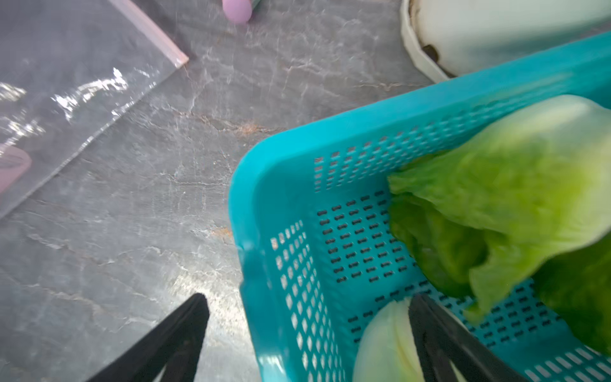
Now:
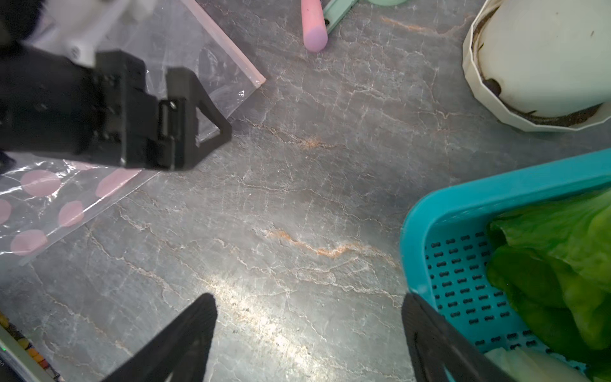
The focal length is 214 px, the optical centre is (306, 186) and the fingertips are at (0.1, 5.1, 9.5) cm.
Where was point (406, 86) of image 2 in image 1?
[346, 58]
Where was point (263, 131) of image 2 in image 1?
[193, 119]
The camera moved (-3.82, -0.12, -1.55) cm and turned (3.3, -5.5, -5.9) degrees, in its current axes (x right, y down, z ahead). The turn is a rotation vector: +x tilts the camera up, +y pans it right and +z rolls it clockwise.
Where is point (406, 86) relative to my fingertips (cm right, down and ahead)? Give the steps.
Match in image 1: (346, 58)
Lens distortion: small
With the camera's turn undone = (346, 58) rotated by (-3.3, 5.5, 5.9) degrees = (378, 77)
Shift in x = 378 - 406 = -28 px
Pixels from centre = 378 - 306 = 72 px
Depth = (focal length * move right - pixels from centre * move ahead) / shift = (214 * (-3.82) - 72 * (-1.55)) / (-28) = (-817.48 - (-111.6)) / (-28) = -705.88 / (-28) = 25.2 cm
Right of the camera: about 11.7 cm
Down from the camera: about -10.9 cm
Offset = (right, down, depth) - fingertips = (11.7, -10.9, 25.2) - (0.1, 5.1, 9.5) = (11.6, -16.0, 15.7) cm
Between the fingers? no
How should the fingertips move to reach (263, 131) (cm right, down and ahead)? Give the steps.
Match in image 1: (193, 119)
Lens distortion: small
With the camera's turn undone = (193, 119) rotated by (-3.3, 5.5, 5.9) degrees = (226, 125)
Shift in x = 226 - 263 = -37 px
Pixels from centre = 226 - 306 = -80 px
Depth = (focal length * move right - pixels from centre * move ahead) / shift = (214 * (-3.82) - (-80) * (-1.55)) / (-37) = (-817.48 - 124) / (-37) = -941.48 / (-37) = 25.4 cm
Right of the camera: about -5.1 cm
Down from the camera: about -6.1 cm
Offset = (right, down, depth) - fingertips = (-5.1, -6.1, 25.4) - (0.1, 5.1, 9.5) = (-5.2, -11.2, 15.9) cm
Between the fingers? no
